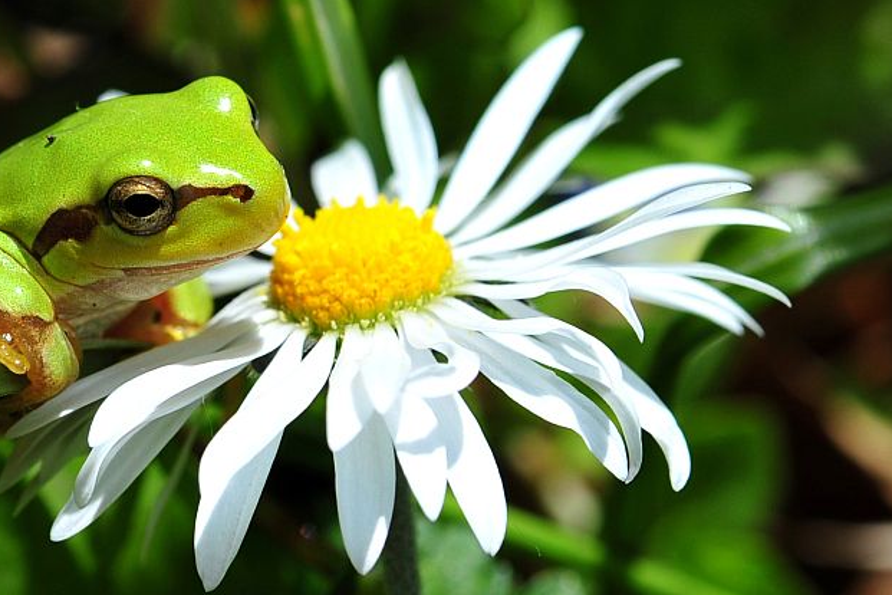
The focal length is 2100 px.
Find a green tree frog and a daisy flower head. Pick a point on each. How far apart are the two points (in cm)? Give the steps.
Green tree frog: at (66, 253), depth ~ 12.0 cm
Daisy flower head: at (417, 322), depth ~ 12.2 cm
Gap in the image plane ~ 2.1 cm
Depth gap = 12.2 - 12.0 = 0.2 cm
Straight-line distance = sqrt(gap in the image plane**2 + depth gap**2) = sqrt(2.1**2 + 0.2**2) = 2.1 cm
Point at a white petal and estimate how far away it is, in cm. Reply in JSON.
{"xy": [601, 206], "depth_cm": 13.3}
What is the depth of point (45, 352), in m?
0.12
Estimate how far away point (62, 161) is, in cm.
11.9
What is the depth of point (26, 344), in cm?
11.7
